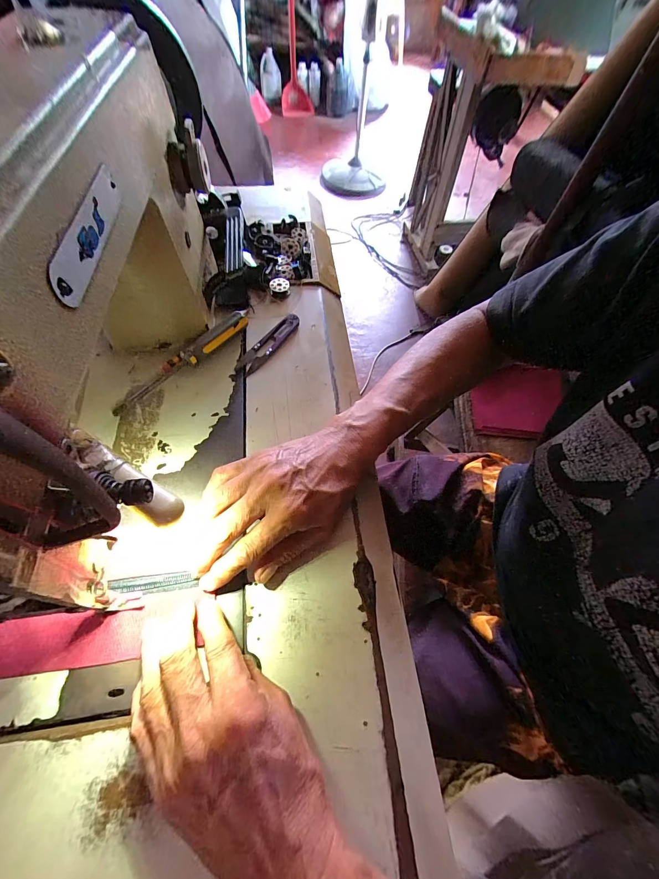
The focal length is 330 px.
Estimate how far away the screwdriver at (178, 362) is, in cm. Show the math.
Edges: (112, 412), (247, 316)
True span across the view ~ 17.7 cm
Span in the image = sqrt((247 - 112)**2 + (412 - 316)**2) = 166 px
Distance = focal length * true span / span in the image = 330 * 17.7 / 166 = 35.2 cm
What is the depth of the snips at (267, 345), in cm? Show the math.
Edges: (235, 373), (298, 316)
True span across the view ~ 9.7 cm
Span in the image = sqrt((298 - 235)**2 + (373 - 316)**2) = 85 px
Distance = focal length * true span / span in the image = 330 * 9.7 / 85 = 37.7 cm
